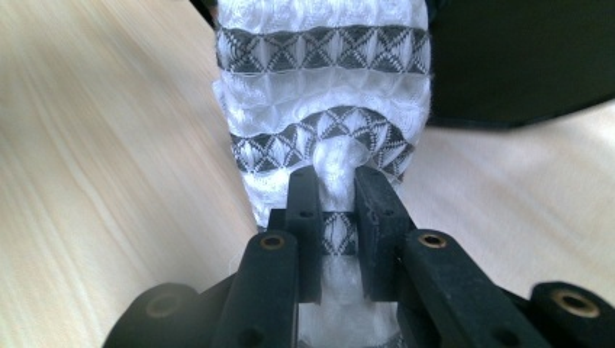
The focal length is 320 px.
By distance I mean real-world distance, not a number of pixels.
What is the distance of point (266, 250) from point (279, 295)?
14 millimetres

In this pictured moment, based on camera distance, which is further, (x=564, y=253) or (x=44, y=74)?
(x=44, y=74)

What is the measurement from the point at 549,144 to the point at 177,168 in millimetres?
174

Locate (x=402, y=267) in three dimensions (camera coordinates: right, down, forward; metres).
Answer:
(0.022, 0.022, 0.073)

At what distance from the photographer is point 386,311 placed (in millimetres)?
85

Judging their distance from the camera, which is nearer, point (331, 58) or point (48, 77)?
point (331, 58)

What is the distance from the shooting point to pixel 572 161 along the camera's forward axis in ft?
0.457

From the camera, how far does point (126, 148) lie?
158 mm

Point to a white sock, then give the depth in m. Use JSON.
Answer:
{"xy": [327, 109], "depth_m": 0.097}

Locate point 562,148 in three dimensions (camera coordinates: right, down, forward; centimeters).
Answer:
(11.6, -1.1, 14.2)

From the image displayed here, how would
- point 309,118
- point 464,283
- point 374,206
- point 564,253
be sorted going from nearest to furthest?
point 464,283 → point 374,206 → point 309,118 → point 564,253

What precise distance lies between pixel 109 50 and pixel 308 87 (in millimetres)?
151

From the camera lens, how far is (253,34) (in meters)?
0.084

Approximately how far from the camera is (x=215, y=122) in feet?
0.524

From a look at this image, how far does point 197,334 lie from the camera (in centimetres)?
5.4

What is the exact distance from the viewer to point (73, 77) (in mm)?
176

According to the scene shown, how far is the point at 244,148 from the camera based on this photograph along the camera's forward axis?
0.100 m
